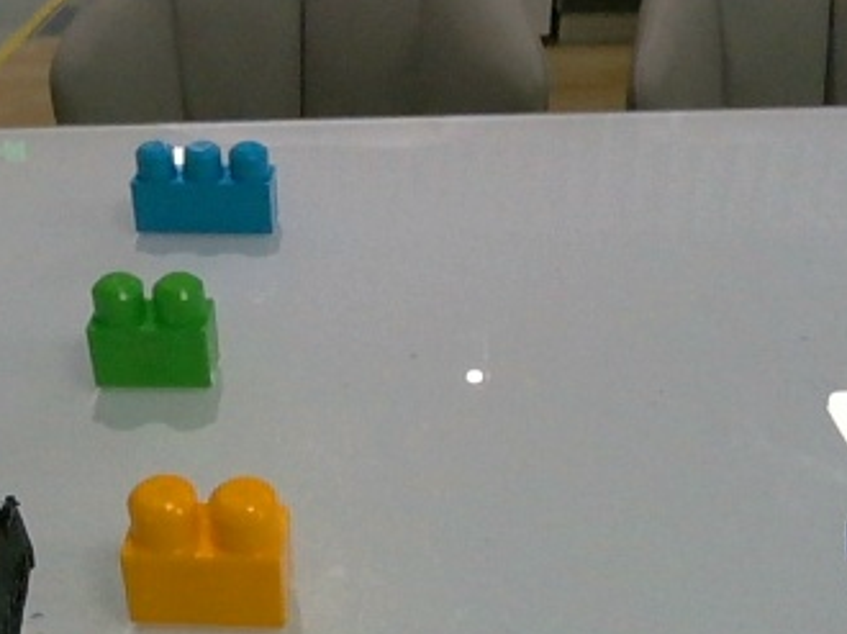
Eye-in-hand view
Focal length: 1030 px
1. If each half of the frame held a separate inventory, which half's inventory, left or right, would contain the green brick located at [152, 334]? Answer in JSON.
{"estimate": "left"}
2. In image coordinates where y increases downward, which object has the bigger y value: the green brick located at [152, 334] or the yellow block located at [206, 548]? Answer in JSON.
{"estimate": "the yellow block"}
